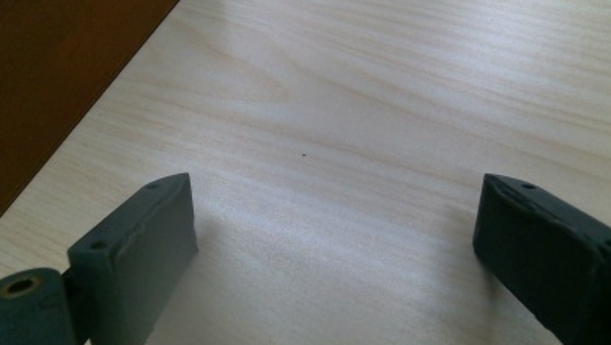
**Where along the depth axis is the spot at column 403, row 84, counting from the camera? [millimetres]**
137 millimetres.

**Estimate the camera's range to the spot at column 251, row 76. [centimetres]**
14.1 centimetres.

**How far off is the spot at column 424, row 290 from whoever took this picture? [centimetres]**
10.2 centimetres.

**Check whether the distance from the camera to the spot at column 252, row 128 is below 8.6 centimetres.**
No.

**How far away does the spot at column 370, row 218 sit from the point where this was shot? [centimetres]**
11.3 centimetres.

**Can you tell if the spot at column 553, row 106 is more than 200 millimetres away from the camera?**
No.

